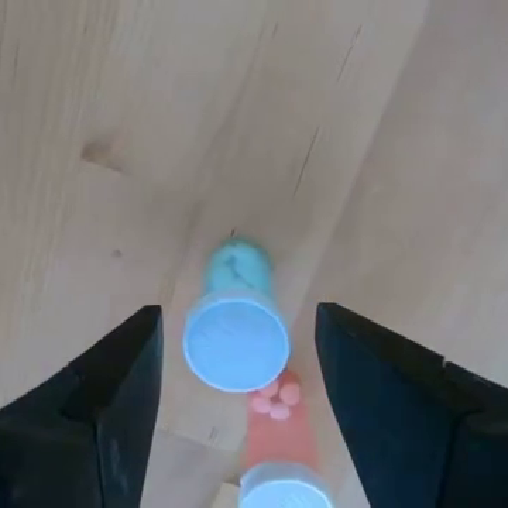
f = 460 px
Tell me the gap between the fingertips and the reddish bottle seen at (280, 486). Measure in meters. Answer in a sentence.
Measured at the fingertips, my distance to the reddish bottle seen at (280, 486) is 0.052 meters.
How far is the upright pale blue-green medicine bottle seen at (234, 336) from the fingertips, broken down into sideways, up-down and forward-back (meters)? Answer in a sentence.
Reaching the upright pale blue-green medicine bottle seen at (234, 336) means the fingers travel 0.002 meters left, 0.002 meters down and 0.001 meters back.
